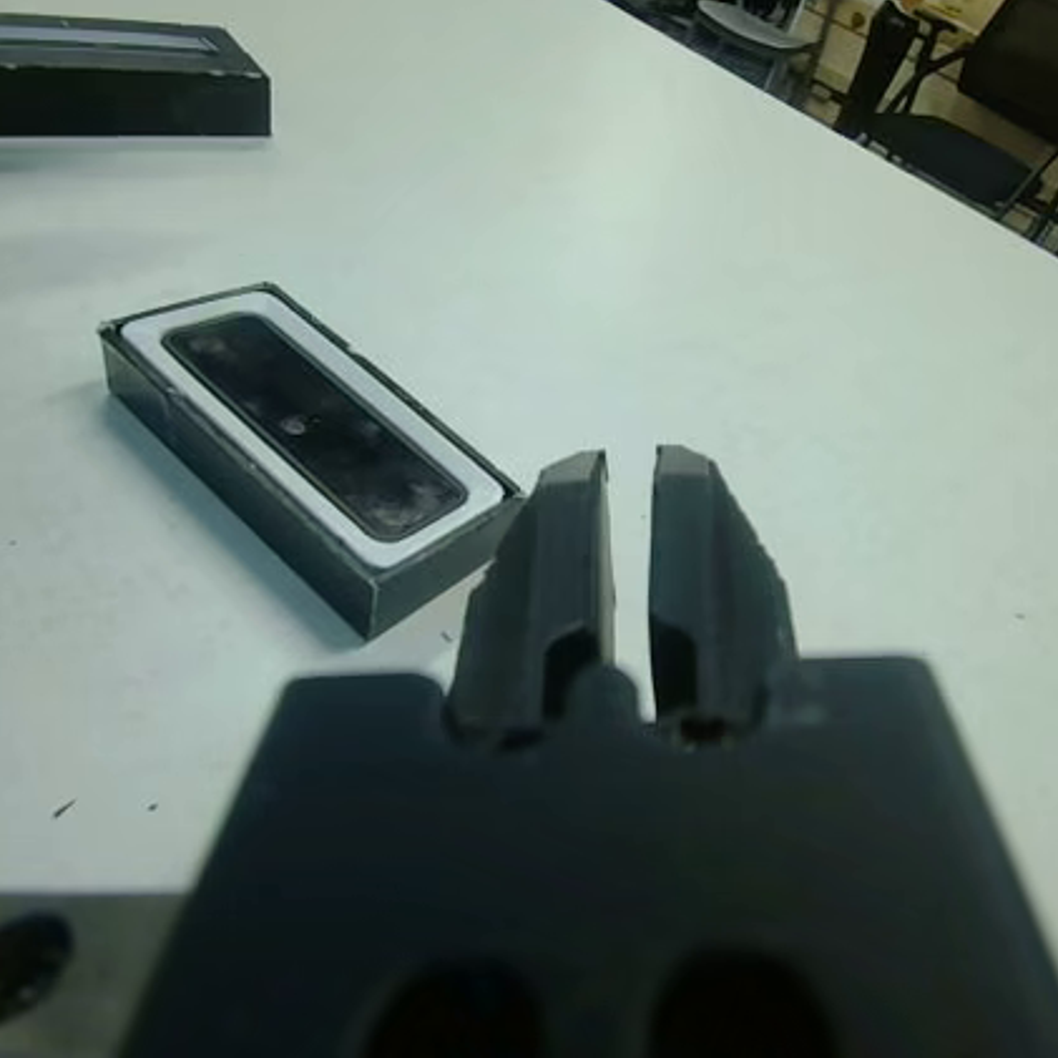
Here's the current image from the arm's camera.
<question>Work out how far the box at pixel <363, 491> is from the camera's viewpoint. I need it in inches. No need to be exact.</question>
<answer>It's 7 inches away.</answer>
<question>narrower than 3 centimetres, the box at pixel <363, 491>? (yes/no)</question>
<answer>no</answer>
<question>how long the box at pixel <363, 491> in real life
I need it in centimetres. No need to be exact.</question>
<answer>I'd say 11 centimetres.</answer>
